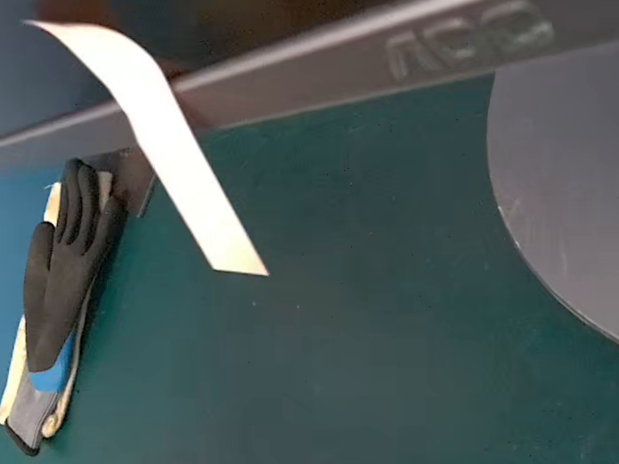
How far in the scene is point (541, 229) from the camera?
0.27 meters

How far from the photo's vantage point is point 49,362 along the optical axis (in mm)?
523

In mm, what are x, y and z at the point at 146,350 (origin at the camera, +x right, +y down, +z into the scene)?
(-132, 87, 465)

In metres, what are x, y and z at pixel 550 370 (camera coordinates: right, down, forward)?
(0.093, 0.052, 0.265)

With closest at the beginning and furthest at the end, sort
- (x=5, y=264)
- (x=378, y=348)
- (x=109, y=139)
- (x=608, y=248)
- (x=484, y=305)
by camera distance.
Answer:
1. (x=109, y=139)
2. (x=608, y=248)
3. (x=484, y=305)
4. (x=378, y=348)
5. (x=5, y=264)

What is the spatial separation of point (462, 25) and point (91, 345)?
0.51m

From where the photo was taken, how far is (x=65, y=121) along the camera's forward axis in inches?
6.51

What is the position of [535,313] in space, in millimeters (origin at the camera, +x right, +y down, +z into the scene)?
(91, 31, 274)

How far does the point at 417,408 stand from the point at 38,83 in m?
0.22

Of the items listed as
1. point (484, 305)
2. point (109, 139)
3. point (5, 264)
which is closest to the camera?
point (109, 139)

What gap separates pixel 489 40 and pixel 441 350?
227 millimetres

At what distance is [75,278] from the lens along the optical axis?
0.53 meters

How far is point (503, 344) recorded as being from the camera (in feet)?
0.92

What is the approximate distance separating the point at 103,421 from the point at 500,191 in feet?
1.19

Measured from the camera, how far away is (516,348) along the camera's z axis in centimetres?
27.6

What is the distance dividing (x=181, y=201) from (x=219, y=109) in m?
0.03

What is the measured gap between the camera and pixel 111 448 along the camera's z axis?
1.521ft

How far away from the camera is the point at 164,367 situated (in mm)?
443

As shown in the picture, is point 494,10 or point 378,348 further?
point 378,348

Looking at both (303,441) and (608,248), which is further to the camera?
(303,441)

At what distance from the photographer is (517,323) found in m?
0.28

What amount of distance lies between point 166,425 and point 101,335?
136 mm

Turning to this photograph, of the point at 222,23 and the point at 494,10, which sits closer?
the point at 494,10
